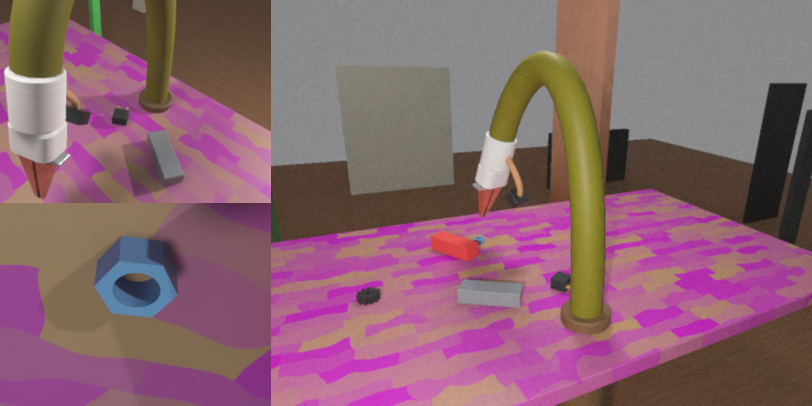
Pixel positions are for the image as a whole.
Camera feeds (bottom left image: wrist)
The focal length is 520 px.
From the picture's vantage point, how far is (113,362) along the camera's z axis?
23.5 cm

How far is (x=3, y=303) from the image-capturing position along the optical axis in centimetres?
21.0

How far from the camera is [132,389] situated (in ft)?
0.819

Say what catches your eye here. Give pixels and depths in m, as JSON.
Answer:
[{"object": "nut", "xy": [136, 291], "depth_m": 0.195}]

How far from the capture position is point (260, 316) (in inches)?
8.31

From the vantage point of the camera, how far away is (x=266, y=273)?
19.4 centimetres

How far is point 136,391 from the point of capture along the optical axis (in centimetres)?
25.1

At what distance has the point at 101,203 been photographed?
0.174 meters

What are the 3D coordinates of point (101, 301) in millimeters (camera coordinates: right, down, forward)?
(-14, -1, 208)

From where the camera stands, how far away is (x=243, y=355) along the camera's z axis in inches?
9.03
